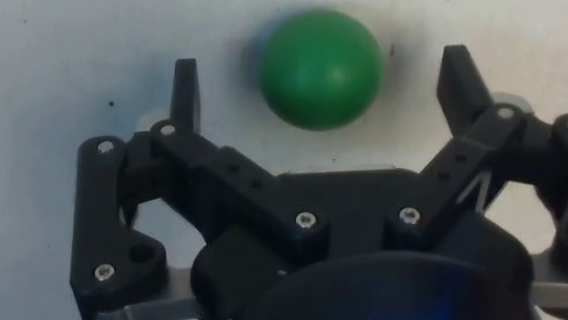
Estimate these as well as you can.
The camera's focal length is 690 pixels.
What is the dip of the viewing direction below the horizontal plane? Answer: 52°
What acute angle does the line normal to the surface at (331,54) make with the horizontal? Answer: 45°
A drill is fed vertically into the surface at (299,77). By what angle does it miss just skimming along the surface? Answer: 56°
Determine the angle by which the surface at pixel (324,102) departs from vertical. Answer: 88°
